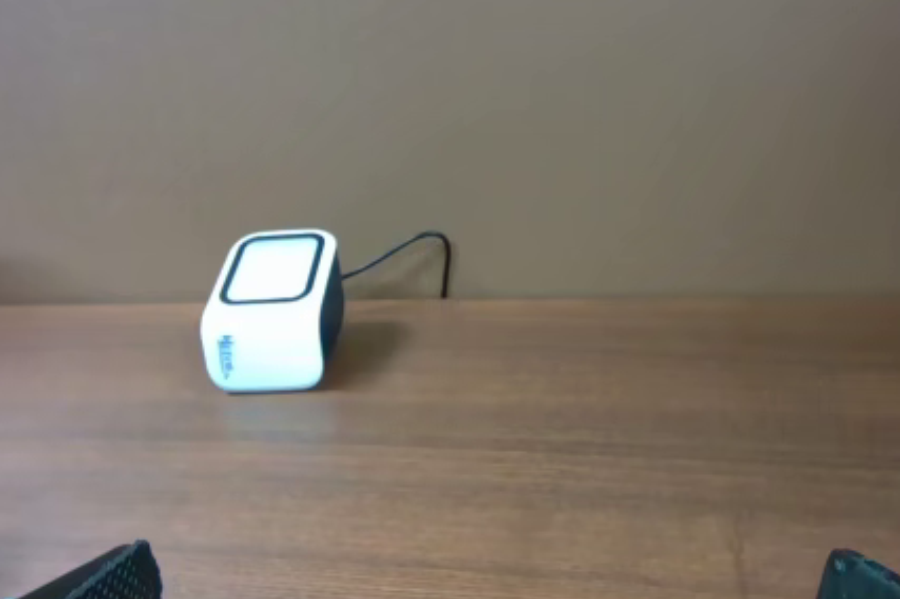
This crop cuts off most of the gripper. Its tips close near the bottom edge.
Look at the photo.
Q1. Please estimate the fingertips' distance from the white barcode scanner.
A1. Straight-line range from the fingertips to the white barcode scanner: 43.2 cm.

